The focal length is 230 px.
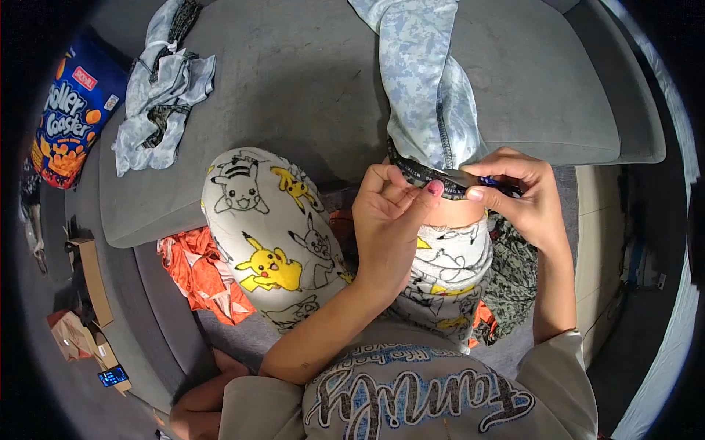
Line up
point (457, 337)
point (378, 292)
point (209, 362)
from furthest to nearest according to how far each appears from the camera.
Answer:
point (209, 362) → point (457, 337) → point (378, 292)

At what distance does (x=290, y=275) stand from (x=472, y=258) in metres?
0.21

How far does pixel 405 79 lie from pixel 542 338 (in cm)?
39.7

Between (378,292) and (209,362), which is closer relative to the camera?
(378,292)

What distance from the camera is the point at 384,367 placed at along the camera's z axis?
0.681 ft

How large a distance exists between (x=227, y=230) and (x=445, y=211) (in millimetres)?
221

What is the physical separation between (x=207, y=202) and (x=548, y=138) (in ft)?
1.62

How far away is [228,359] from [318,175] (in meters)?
0.90

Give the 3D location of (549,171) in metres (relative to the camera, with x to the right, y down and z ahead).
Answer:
(0.162, -0.054, 0.137)

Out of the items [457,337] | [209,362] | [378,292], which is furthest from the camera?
[209,362]

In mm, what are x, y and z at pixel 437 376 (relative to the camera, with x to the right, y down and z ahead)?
(81, 149, 193)

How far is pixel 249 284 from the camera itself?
229mm

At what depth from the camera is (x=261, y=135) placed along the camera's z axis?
25.6 centimetres

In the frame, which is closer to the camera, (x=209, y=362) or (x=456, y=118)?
(x=456, y=118)

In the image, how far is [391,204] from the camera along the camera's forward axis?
0.681 ft

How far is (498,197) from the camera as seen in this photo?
0.16m

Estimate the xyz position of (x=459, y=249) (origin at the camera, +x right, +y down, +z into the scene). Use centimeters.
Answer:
(10.8, 1.7, 23.2)

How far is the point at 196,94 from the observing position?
0.22 m

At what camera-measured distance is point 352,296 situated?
19.1 centimetres

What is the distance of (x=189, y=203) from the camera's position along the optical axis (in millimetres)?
280

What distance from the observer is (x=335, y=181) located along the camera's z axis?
30.7 centimetres

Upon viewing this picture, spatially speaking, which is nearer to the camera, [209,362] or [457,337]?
[457,337]

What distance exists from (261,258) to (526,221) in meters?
0.26
